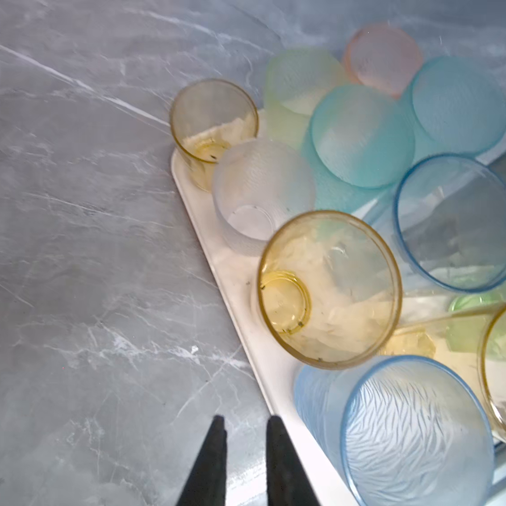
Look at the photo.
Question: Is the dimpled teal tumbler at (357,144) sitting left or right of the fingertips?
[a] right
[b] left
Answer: a

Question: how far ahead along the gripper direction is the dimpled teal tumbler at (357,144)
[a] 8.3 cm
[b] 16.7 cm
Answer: b

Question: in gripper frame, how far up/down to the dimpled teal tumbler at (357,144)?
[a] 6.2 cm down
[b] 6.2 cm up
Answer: b

